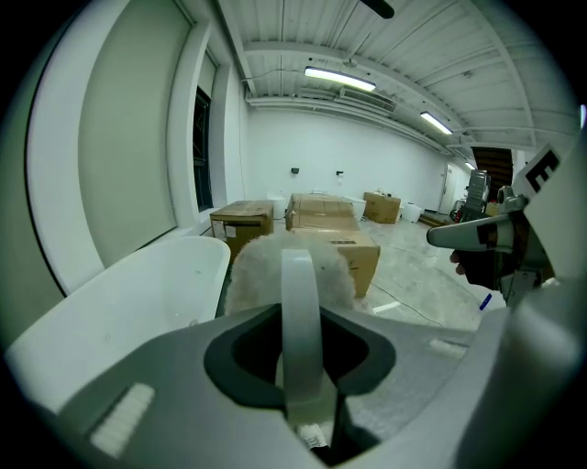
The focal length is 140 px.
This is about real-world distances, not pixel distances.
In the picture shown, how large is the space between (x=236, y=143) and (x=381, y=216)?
3181mm

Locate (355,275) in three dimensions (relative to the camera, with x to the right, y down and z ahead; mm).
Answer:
(399, 252, 842)

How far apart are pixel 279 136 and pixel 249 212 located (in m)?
2.46

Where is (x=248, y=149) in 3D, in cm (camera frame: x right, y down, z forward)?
(-97.9, -185.9, 259.8)

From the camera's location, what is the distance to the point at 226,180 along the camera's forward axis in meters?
1.65

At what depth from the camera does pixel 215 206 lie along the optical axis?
1740mm

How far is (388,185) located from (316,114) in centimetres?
252.0

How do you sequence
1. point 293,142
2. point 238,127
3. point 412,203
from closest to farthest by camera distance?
point 238,127 < point 293,142 < point 412,203

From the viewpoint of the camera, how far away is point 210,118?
1.30 m

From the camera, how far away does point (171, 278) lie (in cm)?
53.7

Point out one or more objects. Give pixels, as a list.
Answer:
- tub [138,293]
- handle [300,311]

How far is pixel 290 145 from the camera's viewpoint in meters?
2.70

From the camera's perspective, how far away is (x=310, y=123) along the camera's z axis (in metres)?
2.54

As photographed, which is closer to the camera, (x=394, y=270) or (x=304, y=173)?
(x=394, y=270)

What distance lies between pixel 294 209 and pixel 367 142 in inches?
125.21

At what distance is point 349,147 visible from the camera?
9.150 ft

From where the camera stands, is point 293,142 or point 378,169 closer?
point 293,142

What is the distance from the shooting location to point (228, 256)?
19.66 inches
